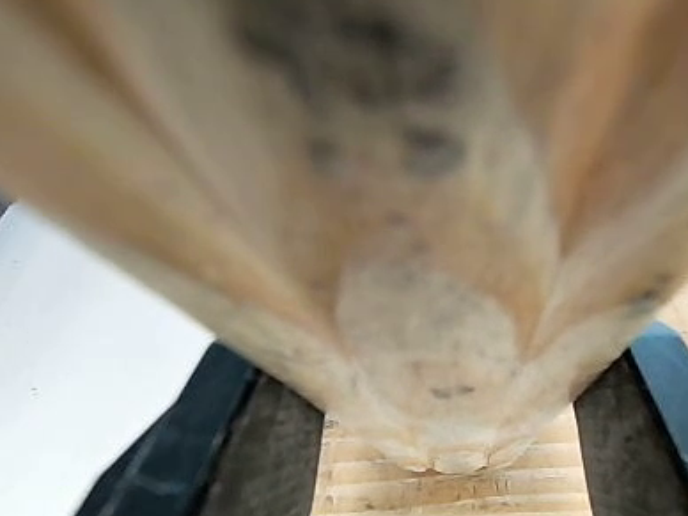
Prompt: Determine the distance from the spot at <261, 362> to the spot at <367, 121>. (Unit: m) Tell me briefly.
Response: The distance from the spot at <261, 362> to the spot at <367, 121> is 0.038m.

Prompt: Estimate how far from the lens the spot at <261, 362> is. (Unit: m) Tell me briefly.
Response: From the lens, the spot at <261, 362> is about 0.069m away.

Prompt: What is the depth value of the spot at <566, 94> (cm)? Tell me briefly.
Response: The spot at <566, 94> is at a depth of 3.9cm.

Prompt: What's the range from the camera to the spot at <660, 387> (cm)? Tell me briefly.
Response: The distance between the lens and the spot at <660, 387> is 5.8cm.

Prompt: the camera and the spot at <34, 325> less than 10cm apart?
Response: no

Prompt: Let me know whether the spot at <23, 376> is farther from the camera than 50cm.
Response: no

